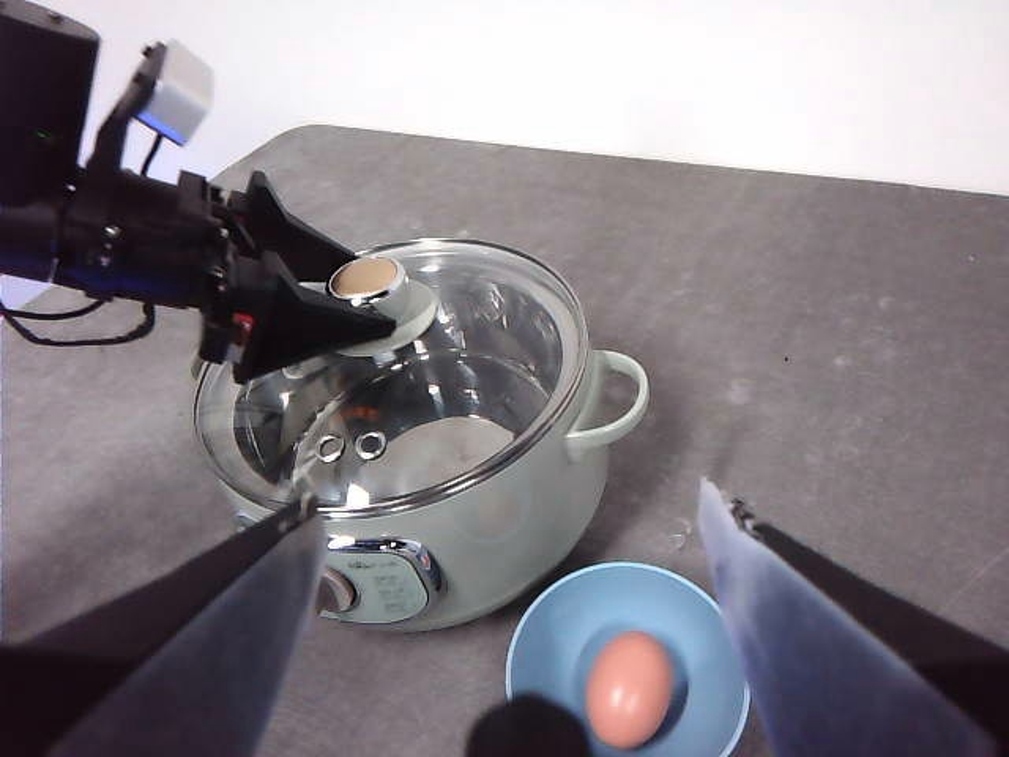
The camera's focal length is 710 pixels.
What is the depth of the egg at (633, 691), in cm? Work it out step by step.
Physical size ≈ 4.3 cm
Edges: (588, 676), (669, 703)
Apparent size = √((669 - 588)² + (703 - 676)²) = 85 px
Distance = focal length × physical size / apparent size = 710 × 4.3 / 85 = 35.9 cm
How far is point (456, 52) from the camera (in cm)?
86.0
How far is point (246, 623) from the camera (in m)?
0.098
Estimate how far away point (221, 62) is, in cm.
106.2
